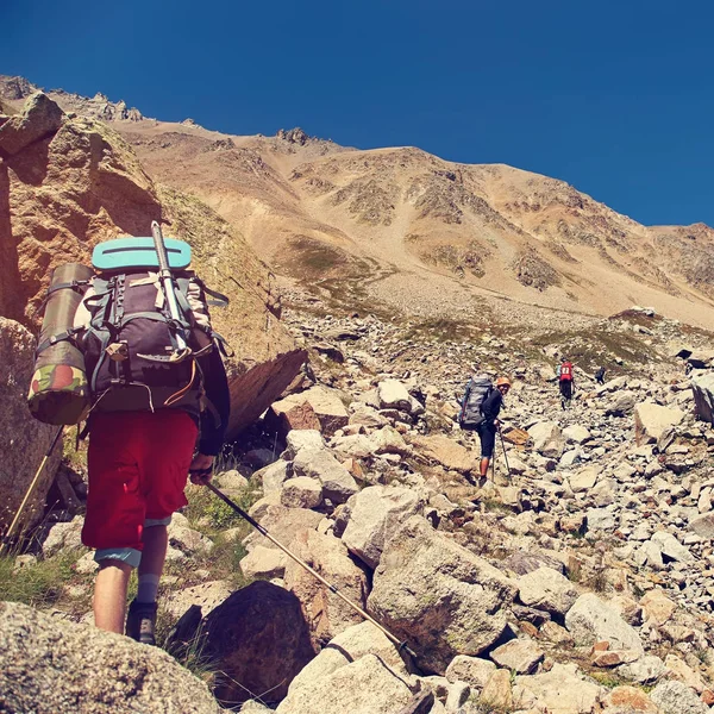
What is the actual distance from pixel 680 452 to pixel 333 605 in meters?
9.90

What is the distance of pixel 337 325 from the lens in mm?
27547

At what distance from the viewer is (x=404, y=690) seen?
317 centimetres

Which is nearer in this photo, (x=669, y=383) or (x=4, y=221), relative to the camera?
(x=4, y=221)

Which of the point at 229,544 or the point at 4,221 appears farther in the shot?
the point at 4,221

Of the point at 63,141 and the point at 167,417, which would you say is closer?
the point at 167,417

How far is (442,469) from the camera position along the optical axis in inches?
383

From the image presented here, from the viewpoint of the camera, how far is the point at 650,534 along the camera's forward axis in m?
8.56

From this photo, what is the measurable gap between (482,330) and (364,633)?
27.8 metres

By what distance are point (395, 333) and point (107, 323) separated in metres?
24.4

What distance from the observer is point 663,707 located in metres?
3.56

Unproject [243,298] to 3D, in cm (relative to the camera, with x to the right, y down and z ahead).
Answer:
(-165, -85, 827)

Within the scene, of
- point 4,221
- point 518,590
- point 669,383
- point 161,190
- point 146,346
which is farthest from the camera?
point 669,383

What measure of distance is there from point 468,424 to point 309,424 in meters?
3.58

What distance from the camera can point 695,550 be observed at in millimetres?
8164

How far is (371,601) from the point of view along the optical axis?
406 cm

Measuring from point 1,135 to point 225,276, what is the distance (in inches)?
124

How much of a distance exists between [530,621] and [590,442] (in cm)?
1001

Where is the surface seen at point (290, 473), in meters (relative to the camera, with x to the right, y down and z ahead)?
(-0.80, 1.41, 6.92)

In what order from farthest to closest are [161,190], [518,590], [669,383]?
[669,383]
[161,190]
[518,590]

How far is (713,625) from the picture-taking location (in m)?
6.16

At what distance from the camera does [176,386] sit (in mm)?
3215

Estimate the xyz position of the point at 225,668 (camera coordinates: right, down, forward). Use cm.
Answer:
(-80, 190, 349)
